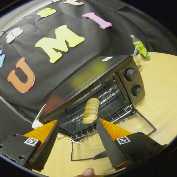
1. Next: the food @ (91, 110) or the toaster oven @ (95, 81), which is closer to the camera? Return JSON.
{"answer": "toaster oven"}
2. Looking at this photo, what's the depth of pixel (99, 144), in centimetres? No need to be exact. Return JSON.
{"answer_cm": 20}
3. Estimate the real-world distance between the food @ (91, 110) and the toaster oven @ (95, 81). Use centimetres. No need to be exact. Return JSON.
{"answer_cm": 11}
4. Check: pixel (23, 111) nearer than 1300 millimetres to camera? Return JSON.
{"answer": true}
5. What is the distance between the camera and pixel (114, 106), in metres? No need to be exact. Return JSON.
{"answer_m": 0.27}
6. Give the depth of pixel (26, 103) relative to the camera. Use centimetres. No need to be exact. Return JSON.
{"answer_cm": 62}
